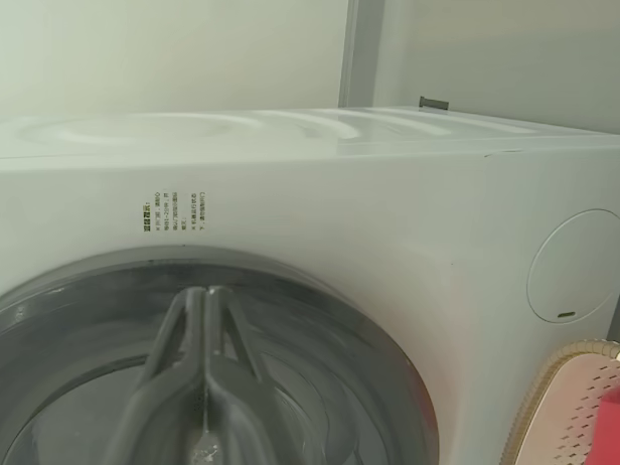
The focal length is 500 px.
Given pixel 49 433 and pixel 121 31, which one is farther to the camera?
pixel 121 31

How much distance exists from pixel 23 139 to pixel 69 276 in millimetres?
198

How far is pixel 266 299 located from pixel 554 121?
0.46 meters

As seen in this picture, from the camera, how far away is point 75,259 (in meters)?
0.36

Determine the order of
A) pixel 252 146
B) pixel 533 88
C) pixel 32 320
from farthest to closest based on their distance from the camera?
pixel 533 88 → pixel 252 146 → pixel 32 320

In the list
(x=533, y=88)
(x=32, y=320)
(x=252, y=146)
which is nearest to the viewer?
(x=32, y=320)

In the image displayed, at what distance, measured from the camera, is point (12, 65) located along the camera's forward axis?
0.84m

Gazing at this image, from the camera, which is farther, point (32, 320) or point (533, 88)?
point (533, 88)

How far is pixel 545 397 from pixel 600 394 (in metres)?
0.04

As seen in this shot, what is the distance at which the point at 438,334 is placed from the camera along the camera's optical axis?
0.48 m

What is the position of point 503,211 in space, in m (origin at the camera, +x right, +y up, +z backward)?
(0.166, 0.016, -0.469)

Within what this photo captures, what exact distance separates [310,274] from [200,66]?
2.171ft

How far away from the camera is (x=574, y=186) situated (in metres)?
0.48

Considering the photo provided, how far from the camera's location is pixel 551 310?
511 millimetres

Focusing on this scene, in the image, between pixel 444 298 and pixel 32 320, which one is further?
pixel 444 298

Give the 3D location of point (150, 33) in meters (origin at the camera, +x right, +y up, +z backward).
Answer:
(-0.288, 0.359, -0.904)

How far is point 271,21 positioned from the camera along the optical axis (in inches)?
38.01

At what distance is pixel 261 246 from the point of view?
0.40 m

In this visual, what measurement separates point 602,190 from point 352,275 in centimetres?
24.2

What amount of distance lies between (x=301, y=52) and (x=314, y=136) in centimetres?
54.6

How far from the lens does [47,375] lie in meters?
0.36

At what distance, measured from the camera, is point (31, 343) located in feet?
1.12

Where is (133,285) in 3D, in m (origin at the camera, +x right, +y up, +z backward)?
(-0.130, -0.038, -0.351)
